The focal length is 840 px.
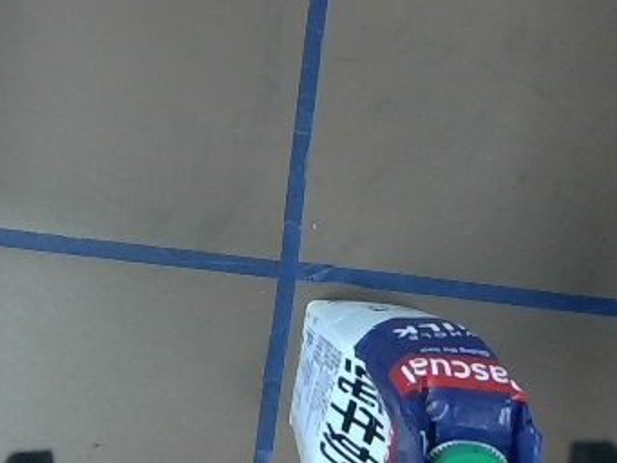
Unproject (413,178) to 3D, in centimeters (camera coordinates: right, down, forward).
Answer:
(5.8, -3.0, 46.9)

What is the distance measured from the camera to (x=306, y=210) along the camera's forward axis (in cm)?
46.6

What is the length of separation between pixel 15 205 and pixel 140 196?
0.069m

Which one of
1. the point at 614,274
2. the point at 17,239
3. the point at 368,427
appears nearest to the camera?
the point at 368,427

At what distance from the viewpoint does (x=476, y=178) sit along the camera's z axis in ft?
1.549

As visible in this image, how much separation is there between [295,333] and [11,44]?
0.224 m

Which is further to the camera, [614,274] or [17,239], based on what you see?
[614,274]

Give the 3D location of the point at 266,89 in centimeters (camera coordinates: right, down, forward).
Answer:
(-2.3, -7.8, 45.6)

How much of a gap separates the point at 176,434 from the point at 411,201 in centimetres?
18.4

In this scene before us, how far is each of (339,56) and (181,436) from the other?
0.229 meters

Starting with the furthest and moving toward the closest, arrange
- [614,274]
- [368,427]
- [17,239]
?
1. [614,274]
2. [17,239]
3. [368,427]

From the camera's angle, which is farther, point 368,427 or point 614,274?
point 614,274

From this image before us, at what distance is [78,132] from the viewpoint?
44.9cm

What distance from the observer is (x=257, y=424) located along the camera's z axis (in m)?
0.477

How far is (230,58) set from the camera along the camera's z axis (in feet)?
1.483

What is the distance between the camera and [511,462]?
301 millimetres

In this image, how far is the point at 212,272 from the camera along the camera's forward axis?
46.5 cm

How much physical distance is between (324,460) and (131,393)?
5.69 inches

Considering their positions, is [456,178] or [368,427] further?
[456,178]

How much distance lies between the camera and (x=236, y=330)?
1.542 feet

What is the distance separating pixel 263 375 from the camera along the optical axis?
47.4 centimetres

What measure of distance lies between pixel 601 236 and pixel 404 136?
0.124m

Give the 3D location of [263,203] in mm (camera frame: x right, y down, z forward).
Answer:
(-25, -16, 463)
